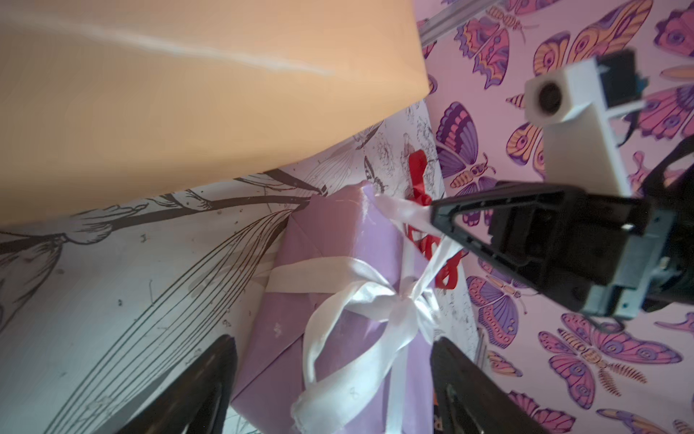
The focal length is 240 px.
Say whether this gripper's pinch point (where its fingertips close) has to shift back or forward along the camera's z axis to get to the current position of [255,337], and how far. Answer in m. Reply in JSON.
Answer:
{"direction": "forward", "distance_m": 0.061}

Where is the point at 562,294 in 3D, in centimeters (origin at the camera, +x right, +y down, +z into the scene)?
(14.1, 4.7, 15.0)

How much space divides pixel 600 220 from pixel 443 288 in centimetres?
33.3

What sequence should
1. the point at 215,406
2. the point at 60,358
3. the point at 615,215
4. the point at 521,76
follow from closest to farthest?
the point at 215,406
the point at 60,358
the point at 615,215
the point at 521,76

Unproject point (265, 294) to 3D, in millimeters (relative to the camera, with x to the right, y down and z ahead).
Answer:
(-50, 55, 174)

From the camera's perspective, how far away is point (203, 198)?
157 millimetres

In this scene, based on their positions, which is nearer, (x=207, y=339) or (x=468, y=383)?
(x=468, y=383)

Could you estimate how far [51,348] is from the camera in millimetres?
101

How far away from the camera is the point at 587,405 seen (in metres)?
0.54

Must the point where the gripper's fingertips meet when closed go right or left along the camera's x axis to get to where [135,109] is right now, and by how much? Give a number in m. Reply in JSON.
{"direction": "left", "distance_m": 0.041}

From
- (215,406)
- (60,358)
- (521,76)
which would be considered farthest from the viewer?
(521,76)

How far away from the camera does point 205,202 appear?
15.7 centimetres

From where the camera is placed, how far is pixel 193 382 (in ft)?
0.20

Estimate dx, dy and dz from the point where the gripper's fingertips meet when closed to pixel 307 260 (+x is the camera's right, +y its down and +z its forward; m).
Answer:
(-0.018, -0.022, 0.061)

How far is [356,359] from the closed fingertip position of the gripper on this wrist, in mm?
24

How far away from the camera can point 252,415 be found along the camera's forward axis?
13.6 cm

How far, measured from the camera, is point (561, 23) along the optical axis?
18.54 inches

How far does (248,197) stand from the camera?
0.18 metres

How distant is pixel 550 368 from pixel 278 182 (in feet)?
2.49

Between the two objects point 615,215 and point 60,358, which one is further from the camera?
point 615,215

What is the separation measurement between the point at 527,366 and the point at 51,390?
0.82 meters

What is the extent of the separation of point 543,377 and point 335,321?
75.3cm

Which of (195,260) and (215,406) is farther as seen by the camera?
(195,260)

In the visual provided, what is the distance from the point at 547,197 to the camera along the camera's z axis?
0.16m

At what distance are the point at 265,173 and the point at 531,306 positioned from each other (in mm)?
686

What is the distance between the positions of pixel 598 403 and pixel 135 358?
2.793 ft

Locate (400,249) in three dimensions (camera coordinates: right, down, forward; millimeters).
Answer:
(49, 26, 185)
